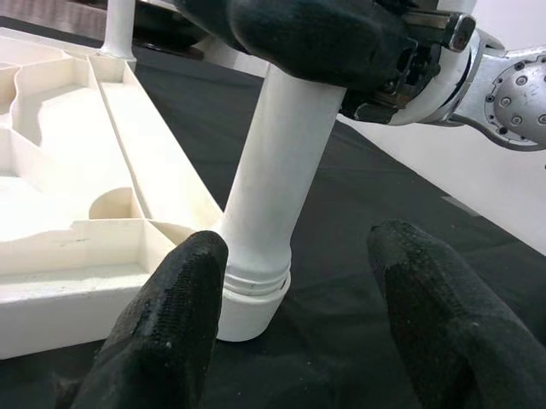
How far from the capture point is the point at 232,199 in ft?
0.601

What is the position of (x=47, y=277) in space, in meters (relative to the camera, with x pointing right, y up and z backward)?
(-0.109, -0.036, -0.161)

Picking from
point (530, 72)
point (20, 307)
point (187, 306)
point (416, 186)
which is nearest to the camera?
point (187, 306)

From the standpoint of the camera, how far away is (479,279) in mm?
72

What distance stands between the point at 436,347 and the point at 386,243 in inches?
1.13

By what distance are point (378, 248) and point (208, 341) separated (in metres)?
0.048

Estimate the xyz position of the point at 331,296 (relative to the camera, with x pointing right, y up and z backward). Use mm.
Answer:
(42, -75, -272)

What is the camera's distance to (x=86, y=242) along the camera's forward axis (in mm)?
172

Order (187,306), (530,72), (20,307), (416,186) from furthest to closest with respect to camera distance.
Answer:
(416,186), (530,72), (20,307), (187,306)

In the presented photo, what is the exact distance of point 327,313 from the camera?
0.255 m

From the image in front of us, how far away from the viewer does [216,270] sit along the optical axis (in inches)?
3.32

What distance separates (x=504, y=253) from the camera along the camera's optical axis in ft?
1.653

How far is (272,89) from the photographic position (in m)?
0.151

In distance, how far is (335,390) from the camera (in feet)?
0.676

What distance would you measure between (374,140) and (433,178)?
15.5 cm

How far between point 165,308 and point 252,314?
0.463ft

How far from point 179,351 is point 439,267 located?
5.4 centimetres

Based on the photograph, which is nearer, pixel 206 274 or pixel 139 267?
pixel 206 274

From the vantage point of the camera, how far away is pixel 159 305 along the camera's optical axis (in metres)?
0.065

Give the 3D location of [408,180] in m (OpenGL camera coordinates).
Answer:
(0.233, 0.038, -0.621)

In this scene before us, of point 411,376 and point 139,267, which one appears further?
point 139,267

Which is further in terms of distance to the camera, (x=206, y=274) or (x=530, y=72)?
(x=530, y=72)

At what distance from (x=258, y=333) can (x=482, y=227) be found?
19.03 inches
